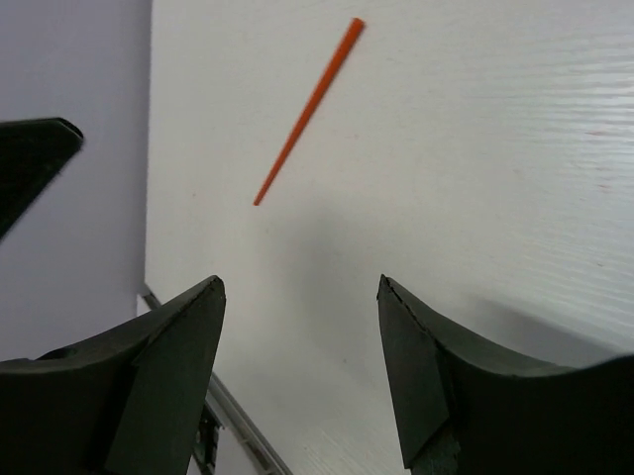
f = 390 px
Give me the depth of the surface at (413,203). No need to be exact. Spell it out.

two hundred twenty-seven millimetres

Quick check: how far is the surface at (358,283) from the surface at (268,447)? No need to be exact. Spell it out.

two hundred eighteen millimetres

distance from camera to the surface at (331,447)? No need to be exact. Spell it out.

two hundred ninety-seven millimetres

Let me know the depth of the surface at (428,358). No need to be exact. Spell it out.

eighty-six millimetres

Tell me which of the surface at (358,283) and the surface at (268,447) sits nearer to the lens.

the surface at (358,283)

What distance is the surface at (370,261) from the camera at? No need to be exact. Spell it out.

two hundred fifty-seven millimetres

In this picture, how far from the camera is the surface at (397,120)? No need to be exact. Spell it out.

two hundred thirty-four millimetres

